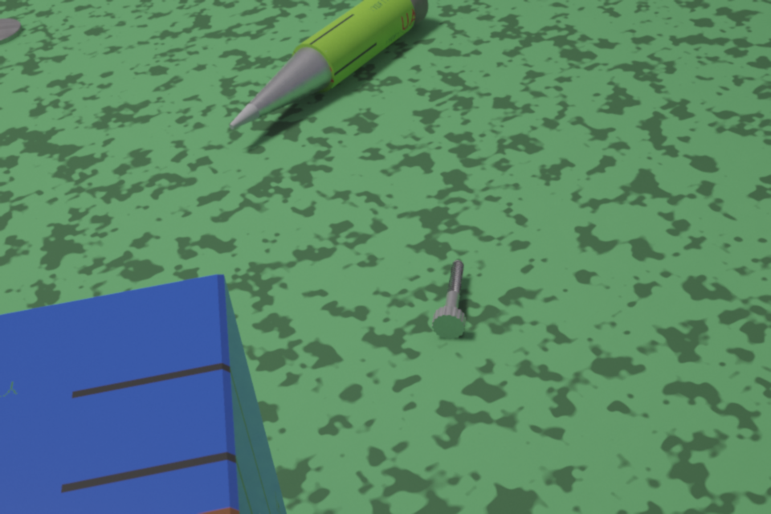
The bolt at pixel <450, 315> closer than 10 centimeters to the lens?
No
please estimate depth for the marker at pixel <335, 53>
Use cm.
30.9
Let me know the depth of the spot at <368, 211>. Use cm.
26.4
Need the farther of the spot at <91, 259> and the spot at <155, 499> from the camera.
spot at <91, 259>
Tell me by how much the spot at <757, 392> is farther from the camera than the spot at <83, 422>. Use cm.
8.6
Could you estimate how far the spot at <124, 336> is from the camera (cm)?
12.5
Given 30 centimeters, is the spot at <256, 454> nearer the camera than that?
Yes
What's the length of the vector from the bolt at pixel <450, 315> to the marker at pixel <335, 53> (cm)?
12.2
